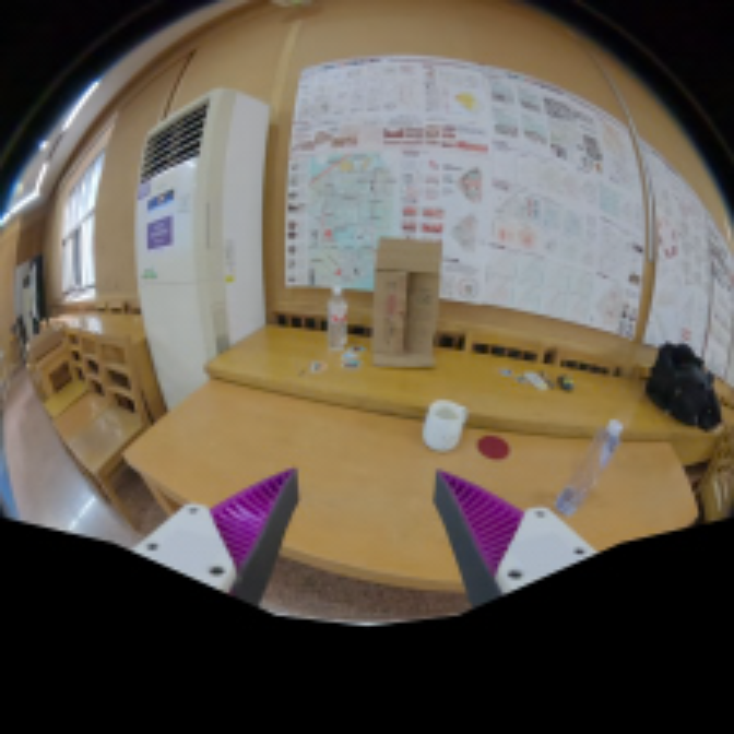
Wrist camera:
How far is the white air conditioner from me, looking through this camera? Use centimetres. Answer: 74.4 cm
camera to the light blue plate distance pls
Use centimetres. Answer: I can't answer that: there isn't a light blue plate in the photo.
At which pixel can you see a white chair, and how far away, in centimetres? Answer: I don't see the white chair anywhere in the frame.
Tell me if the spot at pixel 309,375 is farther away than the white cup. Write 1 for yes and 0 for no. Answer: 1
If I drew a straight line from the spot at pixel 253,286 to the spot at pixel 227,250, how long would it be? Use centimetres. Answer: 24.2 cm
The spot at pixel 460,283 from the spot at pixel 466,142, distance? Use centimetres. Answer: 59.3 cm
